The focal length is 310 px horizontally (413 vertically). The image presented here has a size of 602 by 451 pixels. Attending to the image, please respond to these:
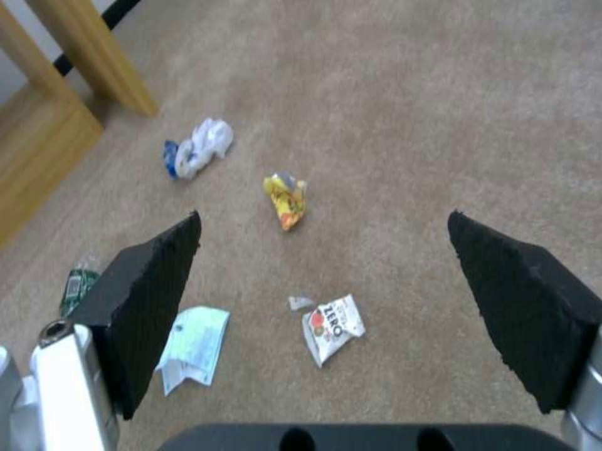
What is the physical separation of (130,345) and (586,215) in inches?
19.77

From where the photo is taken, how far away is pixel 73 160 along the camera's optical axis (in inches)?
32.17

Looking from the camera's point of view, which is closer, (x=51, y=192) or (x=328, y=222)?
(x=328, y=222)

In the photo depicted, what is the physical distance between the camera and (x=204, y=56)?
0.88m

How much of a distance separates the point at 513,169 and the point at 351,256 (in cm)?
25.0

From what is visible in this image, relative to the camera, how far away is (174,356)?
449 mm

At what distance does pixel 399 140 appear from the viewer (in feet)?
1.71

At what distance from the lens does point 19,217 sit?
0.75 meters

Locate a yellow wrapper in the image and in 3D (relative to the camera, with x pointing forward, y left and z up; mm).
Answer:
(288, 201), at (516, 26, 24)

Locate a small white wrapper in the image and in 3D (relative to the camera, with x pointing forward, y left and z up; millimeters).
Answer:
(332, 324), at (403, -37, -104)

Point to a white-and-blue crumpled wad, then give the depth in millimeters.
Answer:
(197, 147), 626 millimeters

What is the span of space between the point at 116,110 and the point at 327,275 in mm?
797

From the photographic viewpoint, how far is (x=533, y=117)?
18.24 inches

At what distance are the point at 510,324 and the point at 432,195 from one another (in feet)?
1.29

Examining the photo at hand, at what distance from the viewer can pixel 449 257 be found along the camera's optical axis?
0.41 meters

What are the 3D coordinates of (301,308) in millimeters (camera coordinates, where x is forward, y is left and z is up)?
(441, 3, -96)

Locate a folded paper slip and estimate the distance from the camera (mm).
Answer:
[195, 347], 448 mm

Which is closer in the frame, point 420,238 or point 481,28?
point 420,238

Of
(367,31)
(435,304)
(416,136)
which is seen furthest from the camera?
(367,31)

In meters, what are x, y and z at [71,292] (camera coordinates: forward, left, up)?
(0.524, 0.406, -0.096)

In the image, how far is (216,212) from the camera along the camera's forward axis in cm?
58.0
